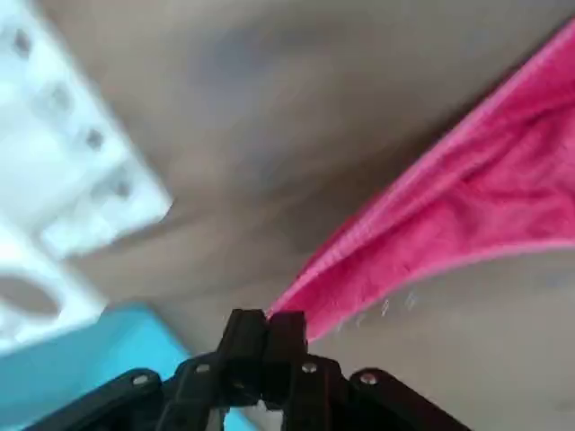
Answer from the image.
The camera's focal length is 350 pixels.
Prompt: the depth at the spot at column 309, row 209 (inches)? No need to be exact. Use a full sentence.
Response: From the lens, the spot at column 309, row 209 is about 9 inches away.

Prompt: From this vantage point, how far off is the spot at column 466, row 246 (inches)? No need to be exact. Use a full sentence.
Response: The spot at column 466, row 246 has a depth from the camera of 9 inches.

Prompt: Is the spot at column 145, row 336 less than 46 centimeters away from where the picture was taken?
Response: yes

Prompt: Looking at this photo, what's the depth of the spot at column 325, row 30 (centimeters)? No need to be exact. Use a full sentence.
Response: Measured from the camera, the spot at column 325, row 30 is 17 centimeters away.

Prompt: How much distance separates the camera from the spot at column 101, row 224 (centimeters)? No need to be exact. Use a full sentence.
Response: Along the camera's viewing axis, the spot at column 101, row 224 is 23 centimeters out.

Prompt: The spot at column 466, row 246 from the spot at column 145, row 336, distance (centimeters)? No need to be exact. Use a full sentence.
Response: The distance from the spot at column 466, row 246 to the spot at column 145, row 336 is 24 centimeters.

